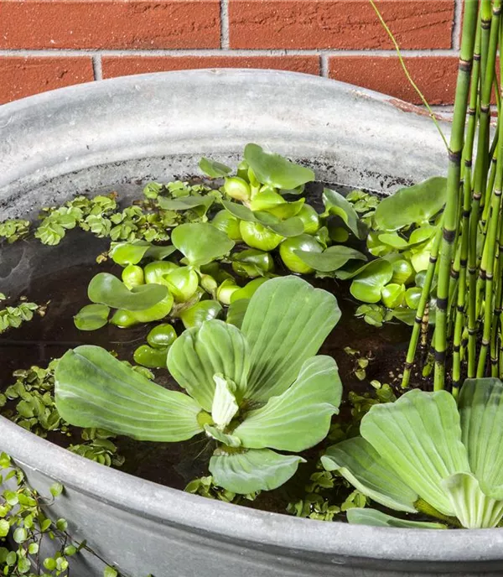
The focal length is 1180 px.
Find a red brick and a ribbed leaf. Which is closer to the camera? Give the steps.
Red brick: pixel (204, 62), depth ≈ 124.4 cm
Ribbed leaf: pixel (121, 399), depth ≈ 85.4 cm
Compare the depths: 85.4 < 124.4
Closer to the camera: ribbed leaf
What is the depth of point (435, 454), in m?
0.81
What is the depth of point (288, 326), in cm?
89.6
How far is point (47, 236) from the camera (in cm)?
106.5
